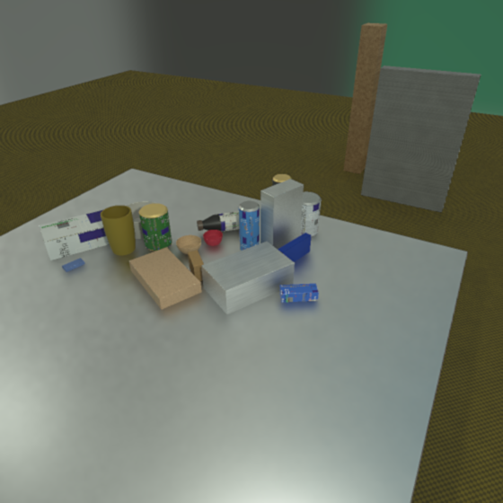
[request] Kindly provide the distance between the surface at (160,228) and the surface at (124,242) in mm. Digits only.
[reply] 99
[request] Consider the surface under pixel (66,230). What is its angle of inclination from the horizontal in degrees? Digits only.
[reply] 0
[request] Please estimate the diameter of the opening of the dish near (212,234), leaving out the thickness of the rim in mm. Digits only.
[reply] 51
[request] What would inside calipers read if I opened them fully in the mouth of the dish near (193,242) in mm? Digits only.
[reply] 65
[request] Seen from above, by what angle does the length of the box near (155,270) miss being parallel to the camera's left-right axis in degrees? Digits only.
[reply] 55
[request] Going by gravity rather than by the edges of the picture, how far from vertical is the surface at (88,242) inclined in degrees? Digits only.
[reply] 0
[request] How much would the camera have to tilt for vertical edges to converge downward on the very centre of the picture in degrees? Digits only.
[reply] 56
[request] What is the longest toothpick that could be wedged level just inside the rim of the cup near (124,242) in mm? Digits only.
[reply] 69
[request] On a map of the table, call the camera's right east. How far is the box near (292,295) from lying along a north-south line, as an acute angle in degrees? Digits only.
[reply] 87
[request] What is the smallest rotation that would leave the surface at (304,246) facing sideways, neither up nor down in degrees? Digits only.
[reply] 1
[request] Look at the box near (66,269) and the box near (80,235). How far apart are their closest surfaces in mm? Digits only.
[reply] 40
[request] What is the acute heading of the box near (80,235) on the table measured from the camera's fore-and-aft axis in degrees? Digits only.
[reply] 60
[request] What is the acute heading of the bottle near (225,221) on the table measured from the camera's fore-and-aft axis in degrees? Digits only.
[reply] 76
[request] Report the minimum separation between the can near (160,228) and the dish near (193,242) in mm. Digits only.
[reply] 22
